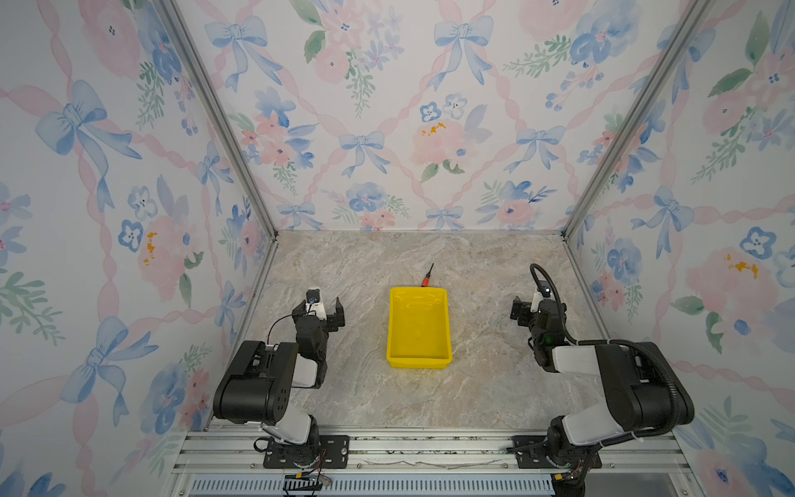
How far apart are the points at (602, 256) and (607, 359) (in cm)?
69.0
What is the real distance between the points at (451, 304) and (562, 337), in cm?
36.2
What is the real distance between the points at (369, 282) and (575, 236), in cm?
83.1
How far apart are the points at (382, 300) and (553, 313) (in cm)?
52.5
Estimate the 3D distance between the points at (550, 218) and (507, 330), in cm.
53.0
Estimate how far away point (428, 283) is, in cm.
107.4
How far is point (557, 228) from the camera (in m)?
1.257
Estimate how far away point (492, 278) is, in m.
1.090
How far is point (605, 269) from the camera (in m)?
1.045
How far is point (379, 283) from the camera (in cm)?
107.8
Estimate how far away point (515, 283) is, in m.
1.079
